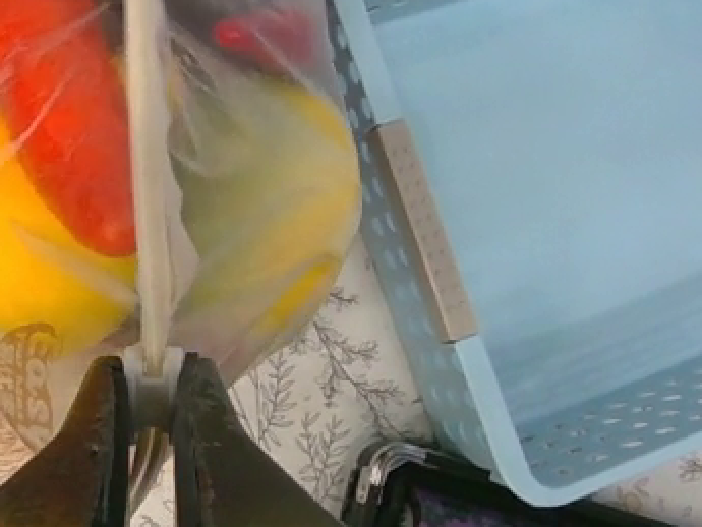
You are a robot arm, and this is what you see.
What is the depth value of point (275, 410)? approximately 15.0 in
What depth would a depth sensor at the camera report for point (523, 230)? approximately 16.8 in
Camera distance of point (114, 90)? approximately 7.1 in
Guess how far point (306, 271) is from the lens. approximately 8.6 in
